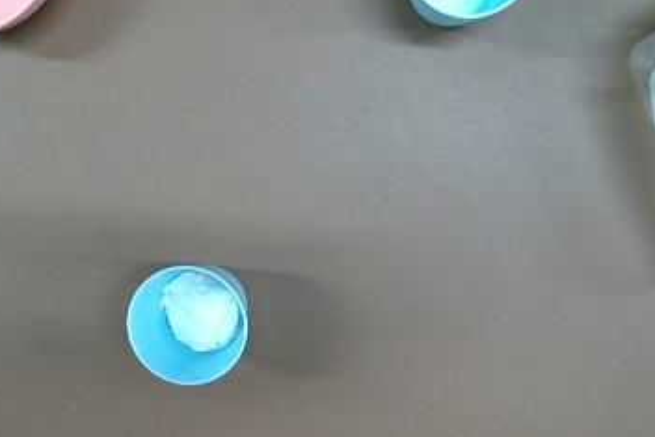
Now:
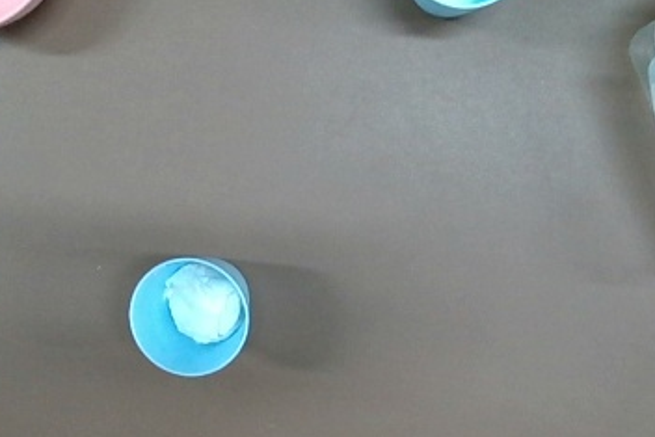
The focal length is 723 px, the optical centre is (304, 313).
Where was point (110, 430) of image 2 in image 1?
out of view
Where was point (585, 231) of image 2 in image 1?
[584, 241]
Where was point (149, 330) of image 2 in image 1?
[147, 337]
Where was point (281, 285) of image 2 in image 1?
[280, 293]
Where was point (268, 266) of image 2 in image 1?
[267, 274]
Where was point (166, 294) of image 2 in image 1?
[164, 302]
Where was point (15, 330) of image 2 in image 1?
[11, 336]
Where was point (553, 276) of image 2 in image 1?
[552, 286]
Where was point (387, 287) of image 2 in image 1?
[386, 296]
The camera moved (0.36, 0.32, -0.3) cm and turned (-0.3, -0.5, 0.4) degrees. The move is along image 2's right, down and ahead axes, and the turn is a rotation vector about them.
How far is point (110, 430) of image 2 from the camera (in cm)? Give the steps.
Same point in image 1: out of view, so can't triangulate
Estimated depth ≈ 56.1 cm
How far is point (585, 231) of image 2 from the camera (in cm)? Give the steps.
Same point in image 1: (584, 241)
Lens distortion: small
With the camera's turn undone = (584, 241) rotated by (0.3, 0.5, -0.4) degrees = (591, 235)
Parallax in x = 591 - 585 = 6 px, too small to triangulate
Estimated depth ≈ 50.8 cm
